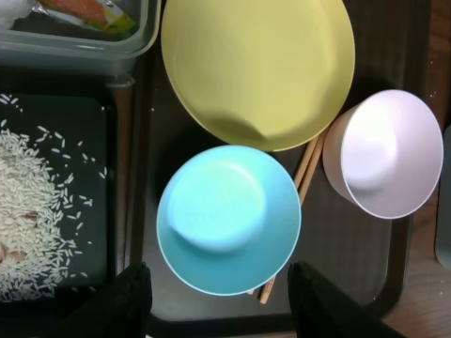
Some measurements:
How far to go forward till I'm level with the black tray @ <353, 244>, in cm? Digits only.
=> 18.9
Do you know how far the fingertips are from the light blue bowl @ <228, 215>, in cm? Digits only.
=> 19.2
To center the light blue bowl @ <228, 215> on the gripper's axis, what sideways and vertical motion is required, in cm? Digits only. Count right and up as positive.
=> [1.1, -9.2]
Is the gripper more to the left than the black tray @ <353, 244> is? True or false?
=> True
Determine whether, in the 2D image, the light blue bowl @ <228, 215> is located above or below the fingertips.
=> Above
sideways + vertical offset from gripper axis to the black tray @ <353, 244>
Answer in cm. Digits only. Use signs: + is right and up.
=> [14.8, -14.5]
